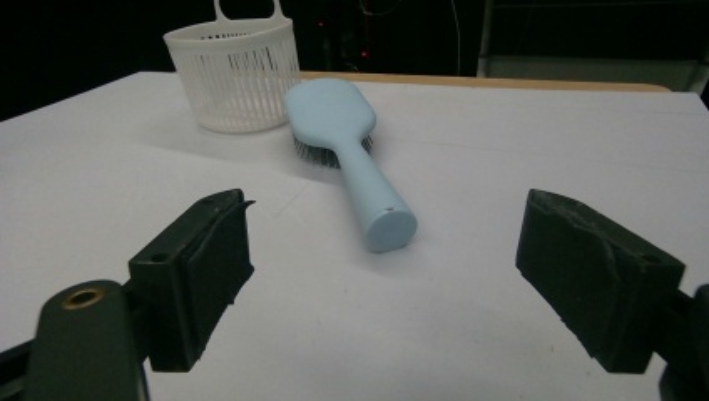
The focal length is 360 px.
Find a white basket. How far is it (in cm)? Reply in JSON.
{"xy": [234, 55], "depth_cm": 32.8}
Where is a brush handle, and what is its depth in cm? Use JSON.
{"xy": [387, 221], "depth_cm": 19.9}
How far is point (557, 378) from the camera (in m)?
0.147
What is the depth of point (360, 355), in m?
0.163
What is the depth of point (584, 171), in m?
0.259
